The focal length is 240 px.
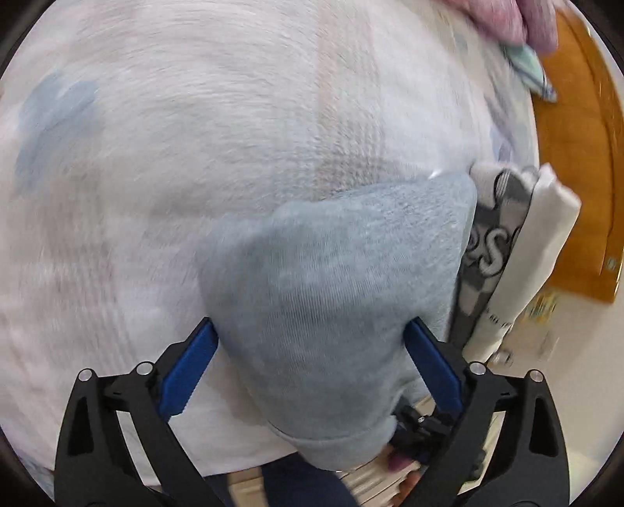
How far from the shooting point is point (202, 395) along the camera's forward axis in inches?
7.00

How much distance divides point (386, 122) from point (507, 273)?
26.2cm

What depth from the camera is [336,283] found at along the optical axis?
0.360 feet

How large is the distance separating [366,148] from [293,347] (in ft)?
0.599

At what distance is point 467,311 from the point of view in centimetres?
33.8

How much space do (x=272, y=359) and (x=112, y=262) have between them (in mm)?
128

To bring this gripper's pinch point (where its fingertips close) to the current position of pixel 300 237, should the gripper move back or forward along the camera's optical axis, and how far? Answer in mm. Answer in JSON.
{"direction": "back", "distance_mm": 20}

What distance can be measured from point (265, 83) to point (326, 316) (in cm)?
16.9

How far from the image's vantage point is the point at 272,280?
11.0 cm

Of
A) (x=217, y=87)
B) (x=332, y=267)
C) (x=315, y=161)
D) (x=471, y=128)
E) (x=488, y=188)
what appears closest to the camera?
(x=332, y=267)

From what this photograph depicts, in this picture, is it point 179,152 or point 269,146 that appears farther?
point 269,146

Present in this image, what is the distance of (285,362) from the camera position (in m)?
0.118

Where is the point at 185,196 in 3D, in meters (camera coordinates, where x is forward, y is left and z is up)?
(0.142, 0.087, 0.038)

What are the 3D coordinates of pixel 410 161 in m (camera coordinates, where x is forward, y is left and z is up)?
(0.241, -0.110, 0.102)

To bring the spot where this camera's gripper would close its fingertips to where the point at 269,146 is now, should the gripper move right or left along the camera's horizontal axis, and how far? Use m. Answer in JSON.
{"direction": "left", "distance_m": 0.032}

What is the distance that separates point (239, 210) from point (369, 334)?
12.0cm

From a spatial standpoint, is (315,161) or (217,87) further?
(315,161)

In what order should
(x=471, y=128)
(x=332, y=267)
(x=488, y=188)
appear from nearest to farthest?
1. (x=332, y=267)
2. (x=488, y=188)
3. (x=471, y=128)

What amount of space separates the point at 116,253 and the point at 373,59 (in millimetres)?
293

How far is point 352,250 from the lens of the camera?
0.377 feet

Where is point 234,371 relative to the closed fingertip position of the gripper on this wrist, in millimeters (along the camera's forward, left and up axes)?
(59, 72, -74)

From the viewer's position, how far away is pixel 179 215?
0.471 feet

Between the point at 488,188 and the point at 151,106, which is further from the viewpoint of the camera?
the point at 488,188

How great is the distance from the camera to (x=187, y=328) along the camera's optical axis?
0.162m

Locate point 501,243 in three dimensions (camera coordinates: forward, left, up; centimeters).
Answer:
(25.9, -26.4, 1.1)

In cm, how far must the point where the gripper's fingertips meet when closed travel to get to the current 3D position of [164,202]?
12.1

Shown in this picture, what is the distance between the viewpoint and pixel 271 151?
165mm
